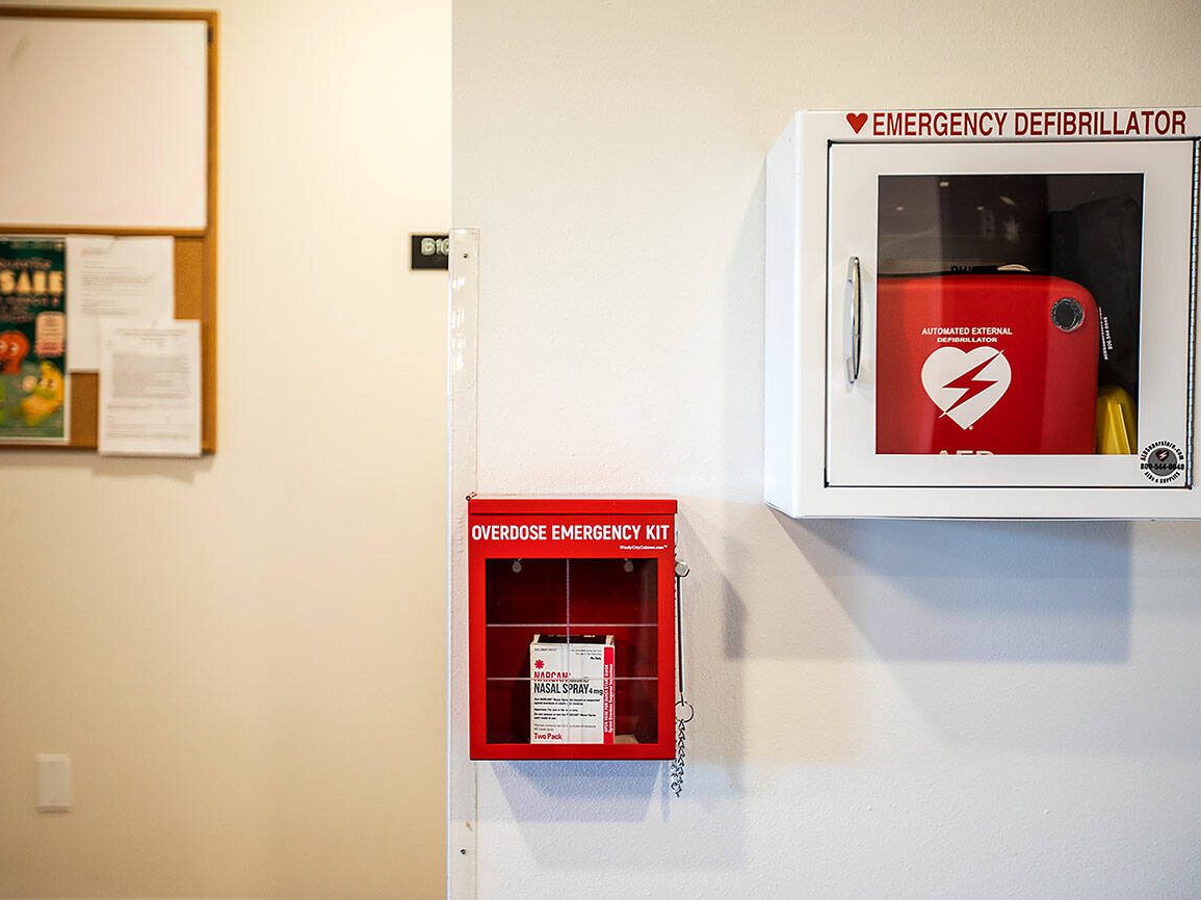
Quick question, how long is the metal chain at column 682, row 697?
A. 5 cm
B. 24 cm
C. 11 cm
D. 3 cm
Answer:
B
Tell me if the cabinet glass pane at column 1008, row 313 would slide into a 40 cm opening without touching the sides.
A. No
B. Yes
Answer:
B
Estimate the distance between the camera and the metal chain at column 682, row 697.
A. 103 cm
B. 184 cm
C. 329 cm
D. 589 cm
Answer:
A
